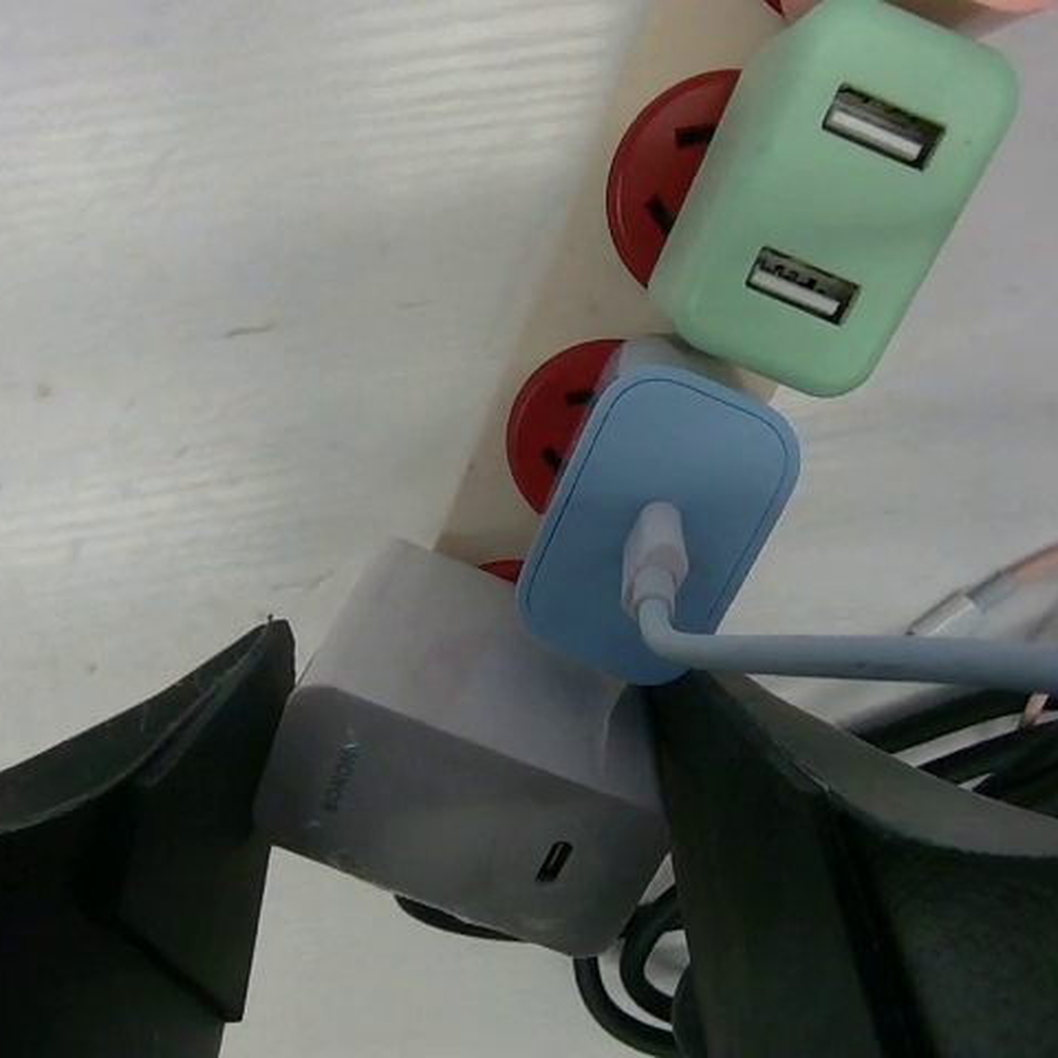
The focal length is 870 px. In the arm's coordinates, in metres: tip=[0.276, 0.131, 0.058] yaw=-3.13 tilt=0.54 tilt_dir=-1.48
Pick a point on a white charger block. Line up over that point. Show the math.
White charger block: at (461, 805)
Where the gripper would land: (470, 647)
Offset right in the picture ≈ 0.002 m
Offset up in the picture ≈ -0.004 m
Picture right, in the arm's axes = (cos(yaw), sin(yaw)) = (cos(-3.13), sin(-3.13)) = (-1.000, -0.012)
Picture up, in the arm's axes = (-sin(yaw), cos(yaw)) = (0.012, -1.000)
Move = offset right * picture right + offset up * picture up = 0.002 * (-1.000, -0.012) + (-0.004) * (0.012, -1.000) = (-0.002, 0.004) m
Target = tip + move = (0.276, 0.131) + (-0.002, 0.004) = (0.274, 0.135) m
Distance to move = sqrt((-0.002)^2 + 0.004^2) = 0.004 m
Lined up to begin with (within 0.02 m)? 0.004 < 0.02, so yes
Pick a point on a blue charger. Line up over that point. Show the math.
Blue charger: at (699, 446)
Where the gripper would land: (470, 647)
Offset right in the picture ≈ 0.031 m
Offset up in the picture ≈ 0.042 m
Picture right, in the arm's axes = (cos(yaw), sin(yaw)) = (cos(-3.13), sin(-3.13)) = (-1.000, -0.012)
Picture up, in the arm's axes = (-sin(yaw), cos(yaw)) = (0.012, -1.000)
Move = offset right * picture right + offset up * picture up = 0.031 * (-1.000, -0.012) + 0.042 * (0.012, -1.000) = (-0.030, -0.042) m
Target = tip + move = (0.276, 0.131) + (-0.030, -0.042) = (0.246, 0.089) m
Distance to move = sqrt((-0.030)^2 + (-0.042)^2) = 0.052 m
Lined up to begin with (within 0.02 m)? 0.052 >= 0.02, so no
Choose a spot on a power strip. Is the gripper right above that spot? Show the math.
Power strip: at (607, 309)
Where the gripper would land: (470, 647)
Offset right in the picture ≈ 0.026 m
Offset up in the picture ≈ 0.053 m
Picture right, in the arm's axes = (cos(yaw), sin(yaw)) = (cos(-3.13), sin(-3.13)) = (-1.000, -0.012)
Picture up, in the arm's axes = (-sin(yaw), cos(yaw)) = (0.012, -1.000)
Move = offset right * picture right + offset up * picture up = 0.026 * (-1.000, -0.012) + 0.053 * (0.012, -1.000) = (-0.025, -0.053) m
Target = tip + move = (0.276, 0.131) + (-0.025, -0.053) = (0.251, 0.078) m
Distance to move = sqrt((-0.025)^2 + (-0.053)^2) = 0.059 m
Lined up (within 0.02 m)? 0.059 >= 0.02, so no
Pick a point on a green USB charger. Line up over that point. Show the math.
Green USB charger: at (836, 188)
Where the gripper would land: (470, 647)
Offset right in the picture ≈ 0.047 m
Offset up in the picture ≈ 0.072 m
Picture right, in the arm's axes = (cos(yaw), sin(yaw)) = (cos(-3.13), sin(-3.13)) = (-1.000, -0.012)
Picture up, in the arm's axes = (-sin(yaw), cos(yaw)) = (0.012, -1.000)
Move = offset right * picture right + offset up * picture up = 0.047 * (-1.000, -0.012) + 0.072 * (0.012, -1.000) = (-0.046, -0.073) m
Target = tip + move = (0.276, 0.131) + (-0.046, -0.073) = (0.230, 0.058) m
Distance to move = sqrt((-0.046)^2 + (-0.073)^2) = 0.086 m
Lined up to begin with (within 0.02 m)? 0.086 >= 0.02, so no
